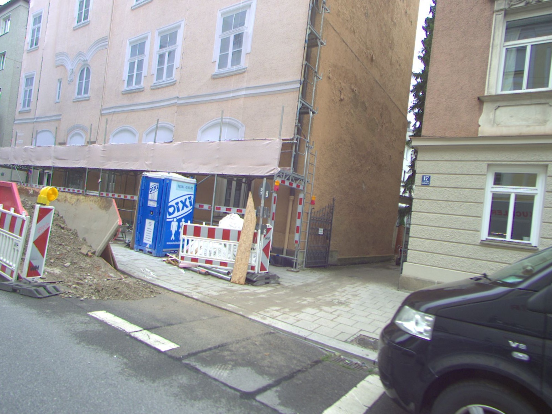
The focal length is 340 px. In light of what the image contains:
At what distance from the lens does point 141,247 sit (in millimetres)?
9781

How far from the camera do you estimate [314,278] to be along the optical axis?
9.17 metres

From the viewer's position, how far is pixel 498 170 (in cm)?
811

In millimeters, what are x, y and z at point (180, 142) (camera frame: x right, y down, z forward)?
(-3063, -1984, 10954)

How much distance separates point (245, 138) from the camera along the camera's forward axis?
10386mm

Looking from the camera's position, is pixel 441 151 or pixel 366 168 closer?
pixel 441 151

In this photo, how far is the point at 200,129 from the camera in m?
11.6

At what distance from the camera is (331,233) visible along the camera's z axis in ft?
38.7

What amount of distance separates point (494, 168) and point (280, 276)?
580 centimetres

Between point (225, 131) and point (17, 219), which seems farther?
point (225, 131)

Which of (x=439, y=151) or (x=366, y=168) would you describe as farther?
(x=366, y=168)

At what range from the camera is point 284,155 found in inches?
441

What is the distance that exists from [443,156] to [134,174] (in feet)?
42.5

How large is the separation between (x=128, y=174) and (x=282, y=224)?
7.42m

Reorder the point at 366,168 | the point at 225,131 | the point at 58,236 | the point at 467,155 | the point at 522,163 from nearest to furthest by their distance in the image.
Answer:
the point at 58,236 → the point at 522,163 → the point at 467,155 → the point at 225,131 → the point at 366,168

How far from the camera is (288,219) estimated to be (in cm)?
1074

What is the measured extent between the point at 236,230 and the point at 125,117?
29.6 ft

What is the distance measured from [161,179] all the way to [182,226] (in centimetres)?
169

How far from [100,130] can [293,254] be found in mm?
10492

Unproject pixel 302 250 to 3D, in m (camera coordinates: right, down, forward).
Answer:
(0.83, 1.32, 10.66)

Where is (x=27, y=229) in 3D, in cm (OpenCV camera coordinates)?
(-371, 33, 508)

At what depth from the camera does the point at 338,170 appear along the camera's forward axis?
41.0 feet

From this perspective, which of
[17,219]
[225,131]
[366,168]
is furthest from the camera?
[366,168]
